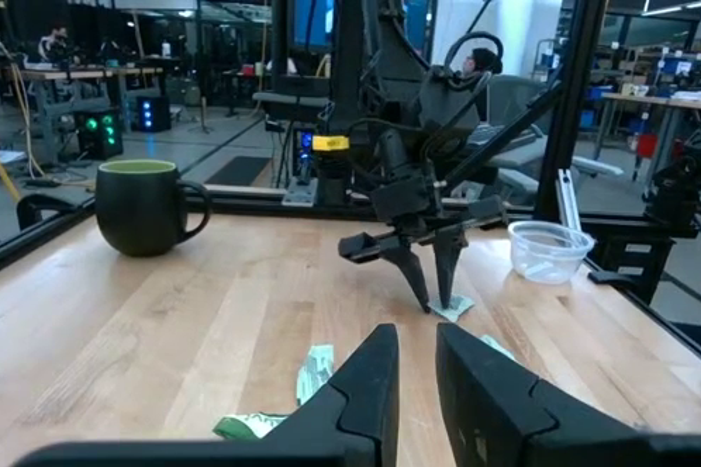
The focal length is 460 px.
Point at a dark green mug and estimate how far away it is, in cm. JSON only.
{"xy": [140, 199], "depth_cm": 51.9}
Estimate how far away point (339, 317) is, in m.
0.460
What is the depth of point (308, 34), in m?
1.120
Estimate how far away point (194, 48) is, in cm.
446.1
